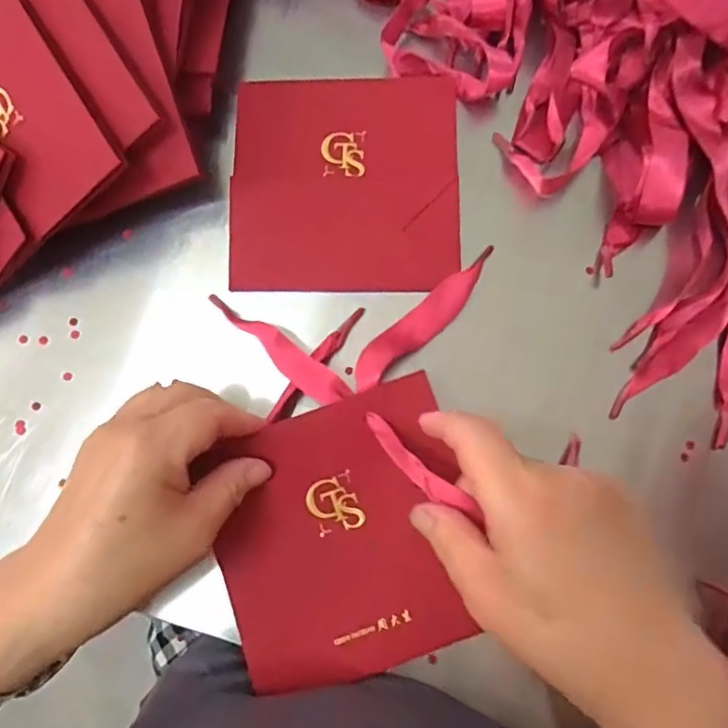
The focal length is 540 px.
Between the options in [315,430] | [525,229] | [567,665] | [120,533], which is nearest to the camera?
[567,665]

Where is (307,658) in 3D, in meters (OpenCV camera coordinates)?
(-0.030, 0.155, 0.284)

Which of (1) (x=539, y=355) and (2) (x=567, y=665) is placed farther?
(1) (x=539, y=355)

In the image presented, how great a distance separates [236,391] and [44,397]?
0.368 feet

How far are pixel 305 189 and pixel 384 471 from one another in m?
0.176

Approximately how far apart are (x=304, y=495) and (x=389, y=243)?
15.5cm

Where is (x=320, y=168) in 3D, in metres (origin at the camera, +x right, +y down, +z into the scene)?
(-0.027, -0.122, 0.337)

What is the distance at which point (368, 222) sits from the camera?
32.8 centimetres

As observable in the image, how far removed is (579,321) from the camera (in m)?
0.496

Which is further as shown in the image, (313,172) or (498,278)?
(498,278)

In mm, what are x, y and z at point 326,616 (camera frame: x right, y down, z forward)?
(-20, 134, 287)

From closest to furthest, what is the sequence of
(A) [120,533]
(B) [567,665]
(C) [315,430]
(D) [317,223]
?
(B) [567,665] → (A) [120,533] → (C) [315,430] → (D) [317,223]

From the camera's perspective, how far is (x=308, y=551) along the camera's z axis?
0.291m

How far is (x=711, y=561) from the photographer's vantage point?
1.577 feet

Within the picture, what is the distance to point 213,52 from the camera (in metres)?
0.337

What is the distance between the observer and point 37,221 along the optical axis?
0.308m

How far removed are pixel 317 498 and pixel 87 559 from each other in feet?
0.372

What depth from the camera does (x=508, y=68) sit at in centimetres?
33.1

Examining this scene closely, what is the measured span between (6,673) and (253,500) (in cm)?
12.4

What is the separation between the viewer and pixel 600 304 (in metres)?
0.488

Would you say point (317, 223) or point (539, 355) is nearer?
point (317, 223)

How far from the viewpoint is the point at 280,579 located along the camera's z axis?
29.0cm

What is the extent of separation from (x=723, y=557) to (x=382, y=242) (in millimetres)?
419
